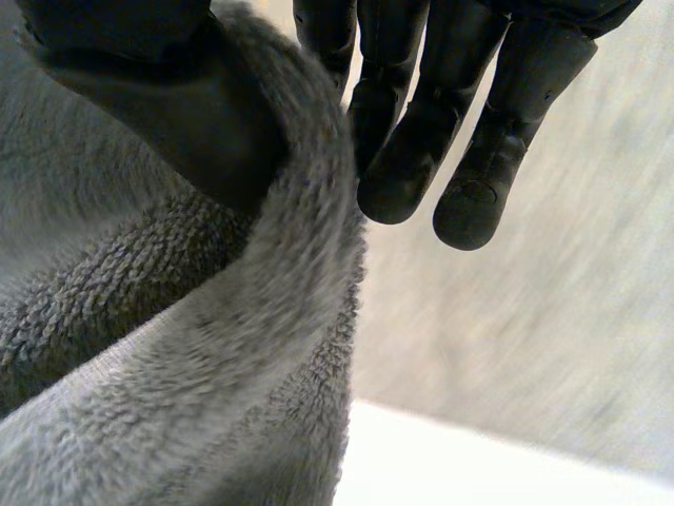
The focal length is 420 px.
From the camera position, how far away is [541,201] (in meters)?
0.508

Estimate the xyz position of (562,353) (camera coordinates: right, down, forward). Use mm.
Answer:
(274, 124, 491)

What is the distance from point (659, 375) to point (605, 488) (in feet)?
0.439

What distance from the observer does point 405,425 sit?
21.55 inches

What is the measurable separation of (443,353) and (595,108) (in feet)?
1.161

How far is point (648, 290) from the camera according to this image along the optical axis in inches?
17.83

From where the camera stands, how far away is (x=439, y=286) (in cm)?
56.6

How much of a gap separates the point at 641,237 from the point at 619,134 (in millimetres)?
120

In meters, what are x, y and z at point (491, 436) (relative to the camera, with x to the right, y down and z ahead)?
(0.201, 0.238, 0.523)

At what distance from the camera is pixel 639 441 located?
452mm

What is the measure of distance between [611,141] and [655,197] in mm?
78

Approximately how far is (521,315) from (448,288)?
0.097m

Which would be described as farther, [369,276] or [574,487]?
[369,276]

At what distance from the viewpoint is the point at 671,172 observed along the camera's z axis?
17.59 inches

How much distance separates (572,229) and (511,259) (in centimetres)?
7.7

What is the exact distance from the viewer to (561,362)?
49.1 cm

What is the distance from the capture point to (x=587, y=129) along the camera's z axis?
48.7 cm

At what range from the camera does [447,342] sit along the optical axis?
559 millimetres

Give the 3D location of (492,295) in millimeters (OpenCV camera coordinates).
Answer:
(204, 59, 532)
